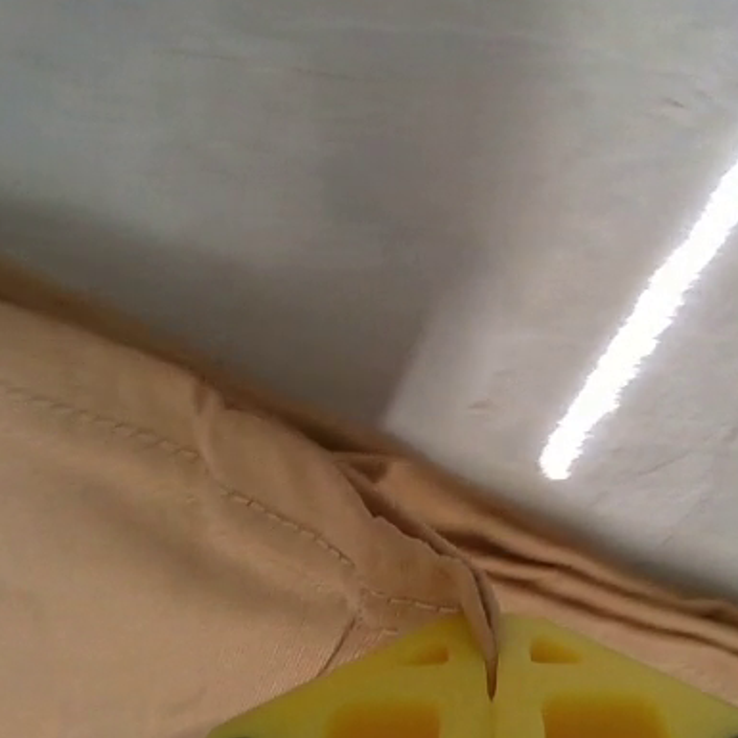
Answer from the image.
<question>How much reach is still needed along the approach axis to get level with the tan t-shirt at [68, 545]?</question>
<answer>About 3.4 cm</answer>
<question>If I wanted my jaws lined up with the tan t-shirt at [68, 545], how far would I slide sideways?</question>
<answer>7.2 cm left</answer>
